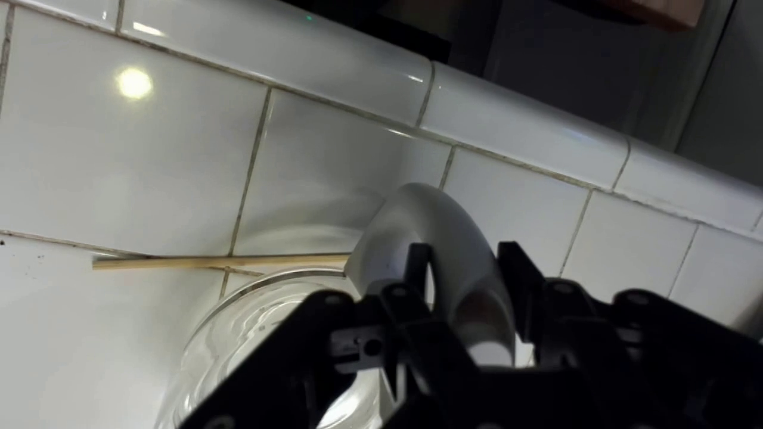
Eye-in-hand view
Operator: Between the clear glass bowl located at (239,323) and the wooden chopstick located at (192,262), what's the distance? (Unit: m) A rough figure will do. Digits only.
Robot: 0.04
